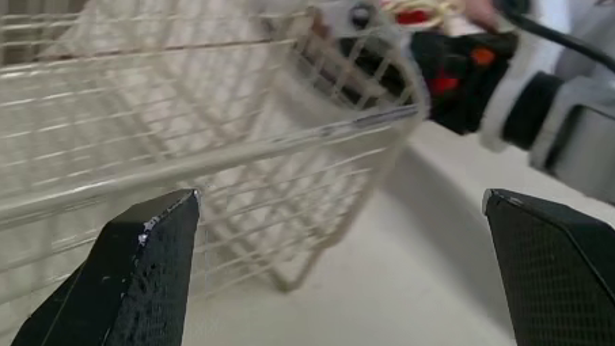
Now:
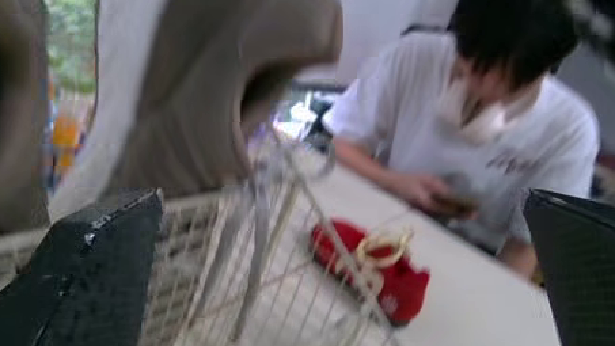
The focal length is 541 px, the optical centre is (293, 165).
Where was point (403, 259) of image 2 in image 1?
[440, 29]
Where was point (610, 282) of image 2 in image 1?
on the gripper
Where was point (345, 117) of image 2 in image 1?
out of view
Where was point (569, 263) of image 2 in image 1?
on the gripper
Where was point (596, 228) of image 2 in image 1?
on the gripper
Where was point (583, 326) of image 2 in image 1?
on the gripper
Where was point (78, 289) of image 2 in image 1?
on the gripper
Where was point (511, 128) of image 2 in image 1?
out of view
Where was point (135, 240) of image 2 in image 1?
on the gripper
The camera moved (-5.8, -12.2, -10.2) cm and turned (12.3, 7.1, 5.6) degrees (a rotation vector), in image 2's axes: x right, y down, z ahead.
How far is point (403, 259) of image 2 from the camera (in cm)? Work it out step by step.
Same point in image 1: (440, 29)
Lens distortion: small
With the camera's turn undone = (440, 29) rotated by (-12.3, -7.1, -5.6) degrees = (359, 140)
Shift in y = 140 - 259 = -119 px
Pixels from centre = 140 - 165 = -25 px
Depth = (focal length × move down - pixels from centre × move ahead) / shift = (541 × (-12.2) - (-25) × (-10.2)) / (-119) = (-6600.2 - 255) / (-119) = -6855.2 / (-119) = 57.6 cm
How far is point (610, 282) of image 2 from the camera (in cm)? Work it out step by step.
Same point in image 1: it moves with the camera, so can't triangulate
Depth ≈ 7.4 cm
